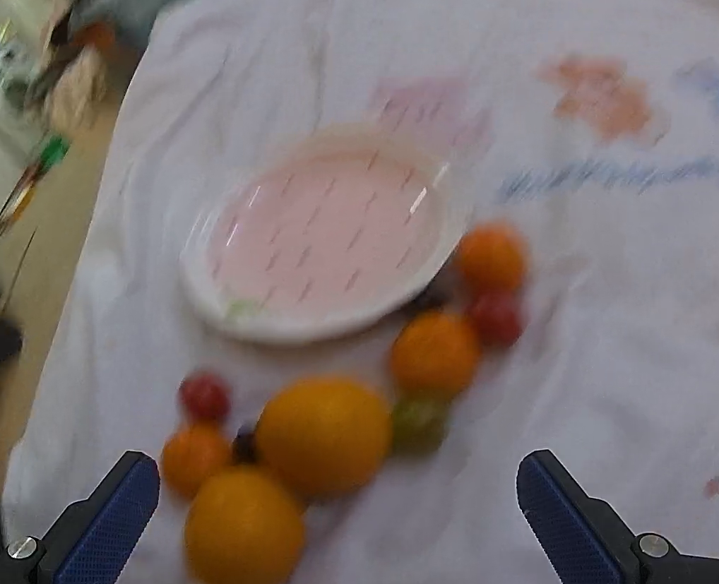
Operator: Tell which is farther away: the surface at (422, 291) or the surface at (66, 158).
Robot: The surface at (66, 158)
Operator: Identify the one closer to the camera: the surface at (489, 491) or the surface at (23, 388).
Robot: The surface at (489, 491)
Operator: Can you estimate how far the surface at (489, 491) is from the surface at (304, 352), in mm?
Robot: 129 millimeters
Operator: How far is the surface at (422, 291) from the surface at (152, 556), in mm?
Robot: 214 millimeters
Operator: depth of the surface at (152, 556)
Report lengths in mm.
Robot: 183 millimeters
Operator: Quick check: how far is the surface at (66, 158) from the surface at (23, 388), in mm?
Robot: 1517 millimeters
